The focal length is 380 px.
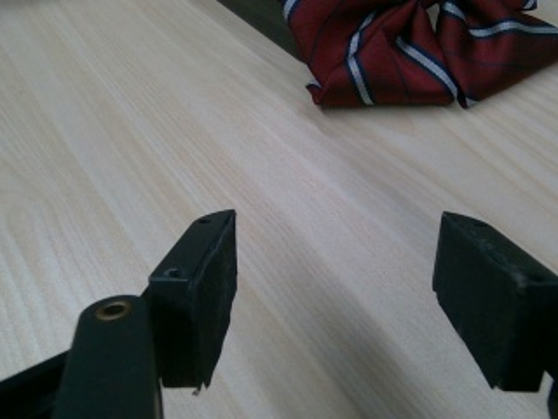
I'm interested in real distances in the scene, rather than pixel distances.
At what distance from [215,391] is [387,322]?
67mm

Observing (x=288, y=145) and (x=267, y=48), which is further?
(x=267, y=48)

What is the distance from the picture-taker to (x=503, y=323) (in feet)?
0.23

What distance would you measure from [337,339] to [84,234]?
118 mm

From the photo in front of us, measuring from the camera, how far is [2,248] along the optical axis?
0.17 meters

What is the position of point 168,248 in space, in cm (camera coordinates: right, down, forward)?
(-4.7, 1.7, 16.4)

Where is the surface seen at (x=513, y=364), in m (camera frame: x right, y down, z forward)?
(0.045, 0.029, 0.069)

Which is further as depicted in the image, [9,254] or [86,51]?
[86,51]

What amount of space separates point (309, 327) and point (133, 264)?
7.8 cm

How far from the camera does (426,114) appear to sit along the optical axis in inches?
7.23

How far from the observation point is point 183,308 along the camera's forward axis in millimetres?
68

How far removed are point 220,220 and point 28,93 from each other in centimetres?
18.9

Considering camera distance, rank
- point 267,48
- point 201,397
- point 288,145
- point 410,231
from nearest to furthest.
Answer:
point 201,397, point 410,231, point 288,145, point 267,48

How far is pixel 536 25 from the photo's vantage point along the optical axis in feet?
0.58

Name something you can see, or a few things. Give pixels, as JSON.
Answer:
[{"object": "striped tie", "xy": [419, 48]}]

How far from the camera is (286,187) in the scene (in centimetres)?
17.2

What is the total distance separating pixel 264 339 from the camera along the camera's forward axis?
14.2cm

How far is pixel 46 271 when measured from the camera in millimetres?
165
